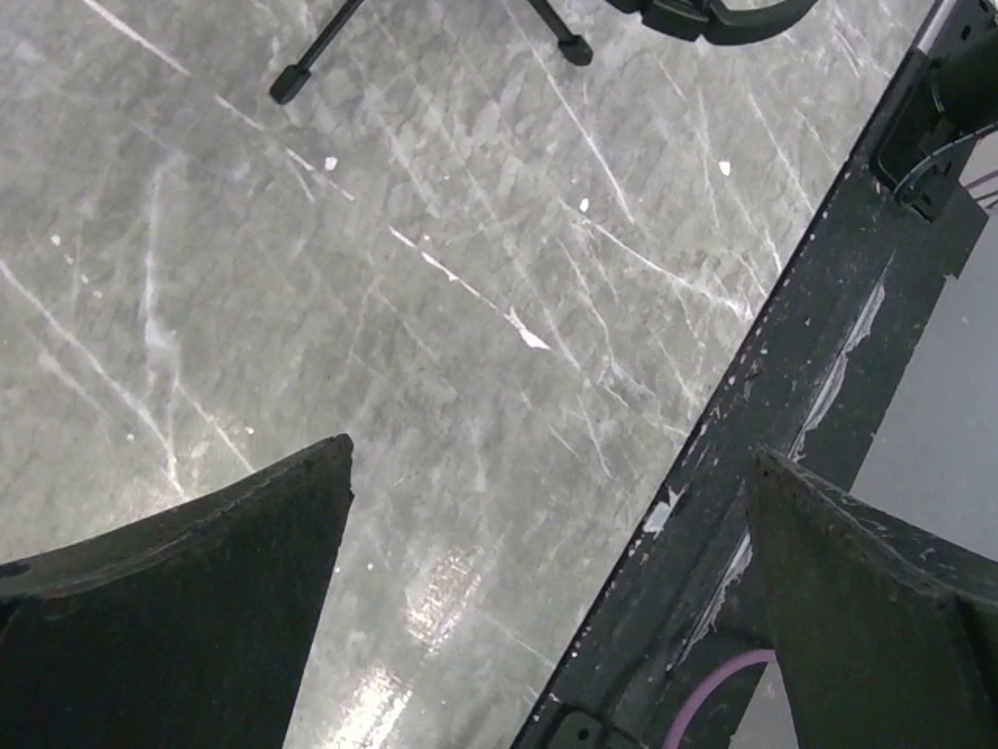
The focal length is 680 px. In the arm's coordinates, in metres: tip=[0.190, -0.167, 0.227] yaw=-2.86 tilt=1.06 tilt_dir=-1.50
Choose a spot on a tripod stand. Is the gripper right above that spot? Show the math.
Tripod stand: at (574, 47)
Spot straight below the gripper: (417, 464)
Error right in the picture ≈ 0.079 m
Error up in the picture ≈ 0.244 m
Picture right, in the arm's axes = (cos(yaw), sin(yaw)) = (cos(-2.86), sin(-2.86)) = (-0.961, -0.278)
Picture up, in the arm's axes = (-sin(yaw), cos(yaw)) = (0.278, -0.961)
Move = error right × picture right + error up × picture up = 0.079 × (-0.961, -0.278) + 0.244 × (0.278, -0.961) = (-0.008, -0.256) m
Goal = tip + move = (0.190, -0.167) + (-0.008, -0.256) = (0.182, -0.423) m
Distance to move = √((-0.008)² + (-0.256)²) = 0.256 m
Lined up (within 0.02 m)? 0.256 ≥ 0.02, so no
